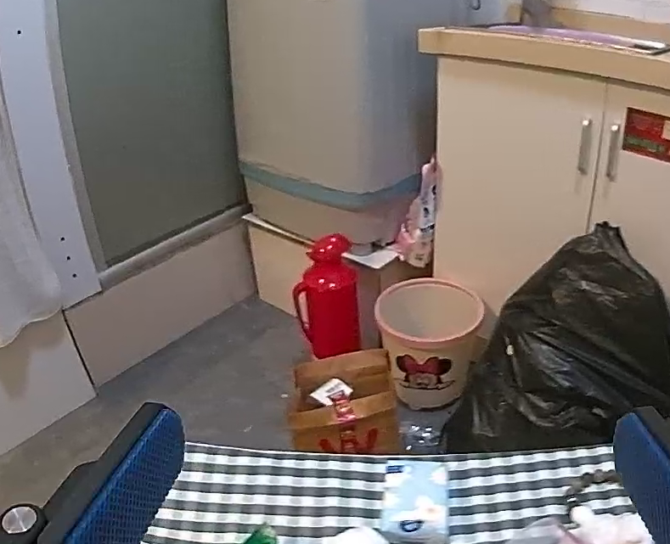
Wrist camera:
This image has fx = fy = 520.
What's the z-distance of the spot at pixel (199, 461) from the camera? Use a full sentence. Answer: In camera coordinates, the spot at pixel (199, 461) has a depth of 44.2 cm.
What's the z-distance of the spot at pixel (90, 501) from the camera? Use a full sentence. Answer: In camera coordinates, the spot at pixel (90, 501) has a depth of 7.9 cm.
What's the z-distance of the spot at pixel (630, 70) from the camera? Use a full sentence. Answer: In camera coordinates, the spot at pixel (630, 70) has a depth of 71.5 cm.
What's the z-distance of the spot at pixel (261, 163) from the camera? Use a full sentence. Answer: In camera coordinates, the spot at pixel (261, 163) has a depth of 131.8 cm.
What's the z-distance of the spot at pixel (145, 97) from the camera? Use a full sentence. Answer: In camera coordinates, the spot at pixel (145, 97) has a depth of 117.9 cm.
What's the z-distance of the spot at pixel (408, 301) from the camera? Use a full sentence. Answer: In camera coordinates, the spot at pixel (408, 301) has a depth of 120.0 cm.
